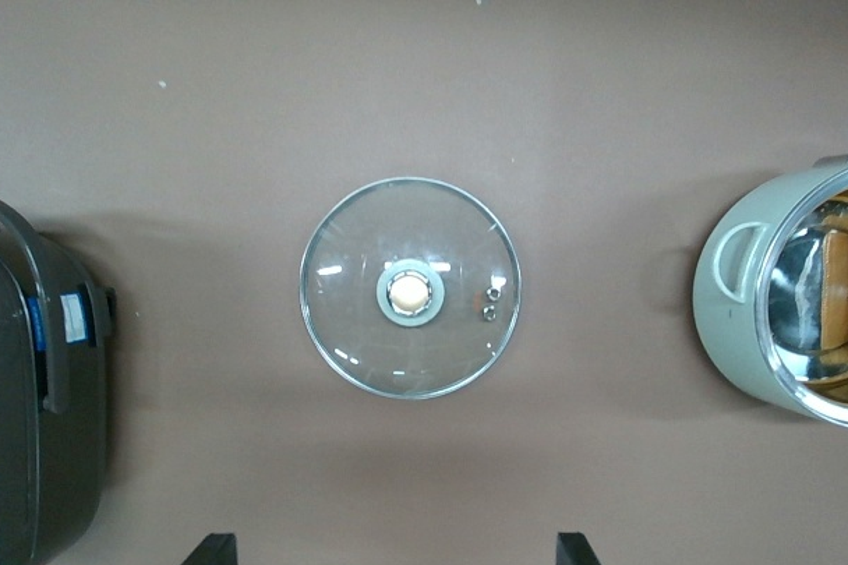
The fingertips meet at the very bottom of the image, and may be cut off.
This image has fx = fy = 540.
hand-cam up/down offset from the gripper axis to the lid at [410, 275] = Up 9.4 centimeters.
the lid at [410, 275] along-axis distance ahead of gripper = 38.1 centimeters.
